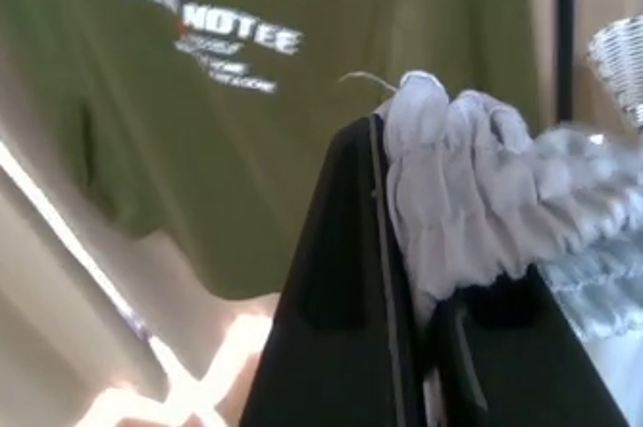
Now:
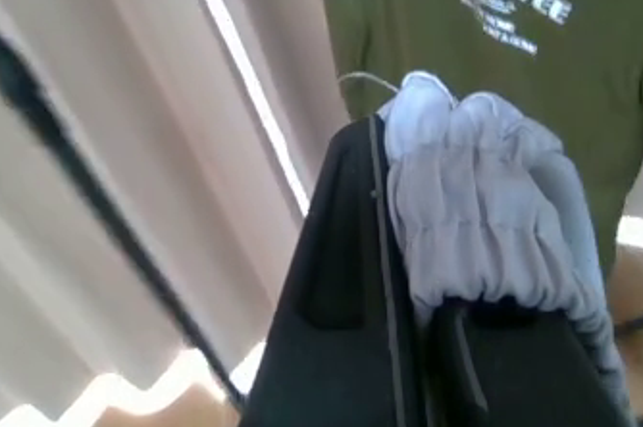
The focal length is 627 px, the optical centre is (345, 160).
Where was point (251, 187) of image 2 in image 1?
[20, 258]
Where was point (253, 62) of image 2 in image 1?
out of view
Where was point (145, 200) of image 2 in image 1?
out of view
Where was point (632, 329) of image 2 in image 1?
hidden
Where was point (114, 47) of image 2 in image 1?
out of view
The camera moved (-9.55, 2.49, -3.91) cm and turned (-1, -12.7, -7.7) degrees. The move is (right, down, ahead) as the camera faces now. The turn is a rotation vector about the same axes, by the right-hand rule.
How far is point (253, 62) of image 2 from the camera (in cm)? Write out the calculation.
Same point in image 1: out of view, so can't triangulate
Depth by eye ≈ 70.0 cm
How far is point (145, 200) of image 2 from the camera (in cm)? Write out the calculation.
Same point in image 1: out of view, so can't triangulate
Depth by eye ≈ 81.0 cm
